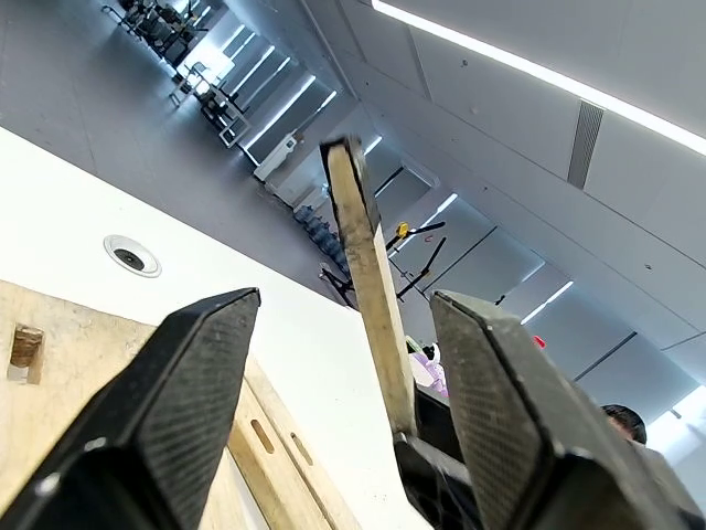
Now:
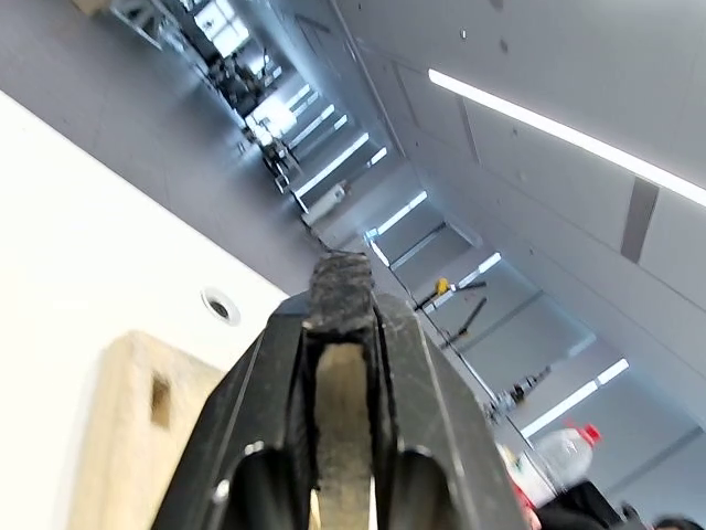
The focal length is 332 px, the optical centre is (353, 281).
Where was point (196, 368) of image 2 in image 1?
[86, 318]
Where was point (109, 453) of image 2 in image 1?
out of view
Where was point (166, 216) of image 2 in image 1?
[48, 159]
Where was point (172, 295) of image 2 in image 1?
[58, 245]
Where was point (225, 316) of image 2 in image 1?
[138, 266]
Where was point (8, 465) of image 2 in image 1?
out of view
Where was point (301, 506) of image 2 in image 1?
on the gripper
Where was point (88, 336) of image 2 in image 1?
out of view
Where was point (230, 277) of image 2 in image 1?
[143, 226]
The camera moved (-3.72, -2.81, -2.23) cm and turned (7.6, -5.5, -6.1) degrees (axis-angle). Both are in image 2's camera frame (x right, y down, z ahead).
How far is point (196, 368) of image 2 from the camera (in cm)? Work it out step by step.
In image 1: (86, 318)
Lens distortion: small
Without the rotation = (86, 318) rotated by (-7.6, 5.5, 6.1) degrees = (126, 333)
Parallax in x = 126 − 196 = -70 px
Pixels from centre = 126 − 353 = -227 px
Depth = (focal length × move right − pixels from centre × move ahead) ÷ parallax = (332 × (-3.72) − (-227) × (-2.23)) ÷ (-70) = (-1235.04 − 506.21) ÷ (-70) = -1741.25 ÷ (-70) = 24.9 cm
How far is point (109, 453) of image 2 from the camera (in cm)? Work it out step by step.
In image 1: out of view, so can't triangulate
Estimated depth ≈ 15.6 cm
